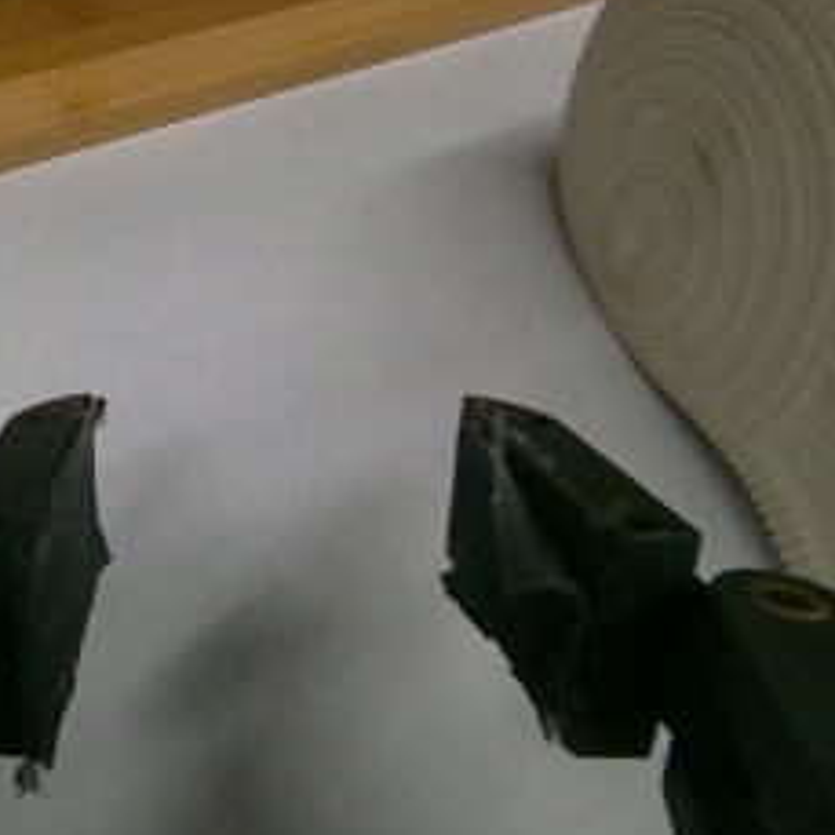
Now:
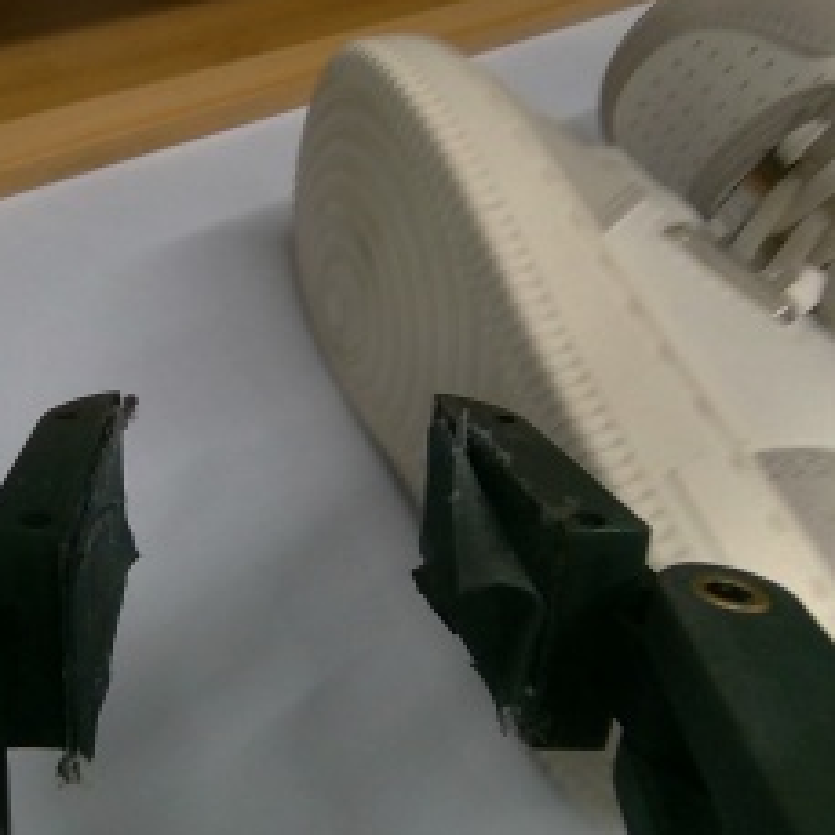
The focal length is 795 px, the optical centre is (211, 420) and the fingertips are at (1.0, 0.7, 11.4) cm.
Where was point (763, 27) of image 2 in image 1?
out of view
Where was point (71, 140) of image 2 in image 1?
[297, 46]
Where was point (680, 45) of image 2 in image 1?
out of view
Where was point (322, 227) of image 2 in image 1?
[624, 141]
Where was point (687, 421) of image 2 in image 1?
out of view
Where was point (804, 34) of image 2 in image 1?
out of view
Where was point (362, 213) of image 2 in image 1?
[705, 117]
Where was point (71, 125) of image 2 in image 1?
[297, 30]
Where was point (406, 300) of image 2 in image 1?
[770, 224]
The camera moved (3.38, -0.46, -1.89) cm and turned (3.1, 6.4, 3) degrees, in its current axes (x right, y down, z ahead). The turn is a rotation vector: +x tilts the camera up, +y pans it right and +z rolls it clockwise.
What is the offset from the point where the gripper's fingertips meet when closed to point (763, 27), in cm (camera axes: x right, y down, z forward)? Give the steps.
Match in image 1: out of view, so can't triangulate
Depth ≈ 19.5 cm
Right of the camera ≈ 13.7 cm
Down from the camera ≈ -9.8 cm
From the fingertips = (right, down, depth) - fingertips = (13.7, -9.8, 19.5) - (1.0, 0.7, 11.4) = (12.7, -10.5, 8.1) cm
Would the fingertips close on that exact spot? no
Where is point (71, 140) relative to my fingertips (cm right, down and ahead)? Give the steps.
Match in image 1: (297, 46)
Lens distortion: small
With the camera's turn undone = (297, 46) rotated by (-3.1, -6.4, -3) degrees = (189, 97)
Disparity in x = 189 - 71 = 118 px
Pixels from centre = 189 - 211 = -22 px
Depth = (focal length × move right - pixels from centre × move ahead) / disparity = (795 × 3.38 - (-22) × (-1.89)) / 118 = (2687.1 - 41.58) / 118 = 2645.52 / 118 = 22.4 cm
Right of the camera = (x - centre x) × depth / focal length = (71 - 211) × 22.4 / 795 = -3.9 cm
Down from the camera = (y - centre y) × depth / focal length = (140 - 420) × 22.4 / 795 = -7.9 cm
From the fingertips = (right, down, depth) - fingertips = (-3.9, -7.9, 22.4) - (1.0, 0.7, 11.4) = (-4.9, -8.6, 11.0) cm
Would the fingertips close on that exact spot? no
